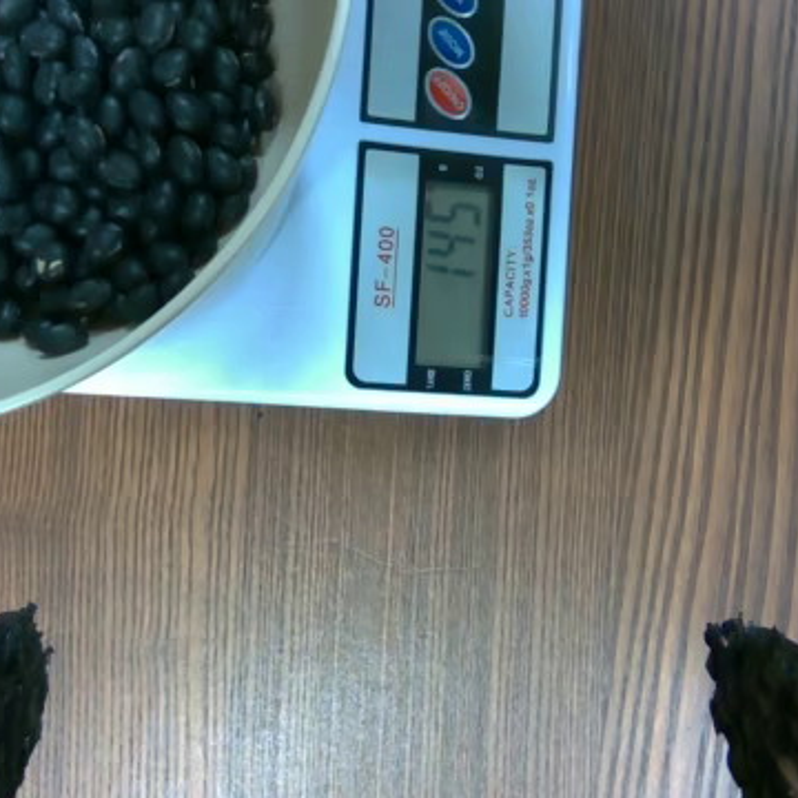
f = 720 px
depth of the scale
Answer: Around 19.9 centimetres
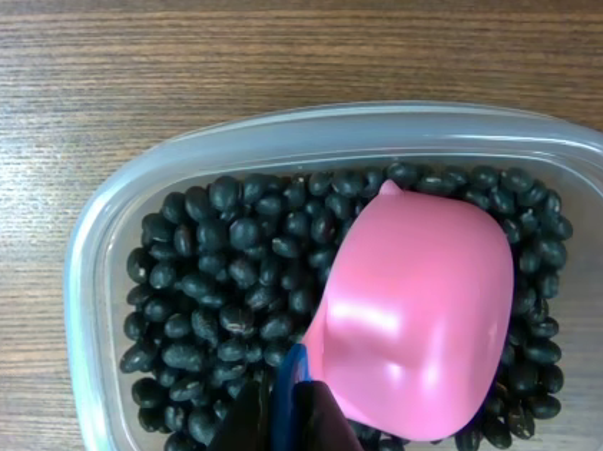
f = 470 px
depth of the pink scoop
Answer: Around 12.1 centimetres
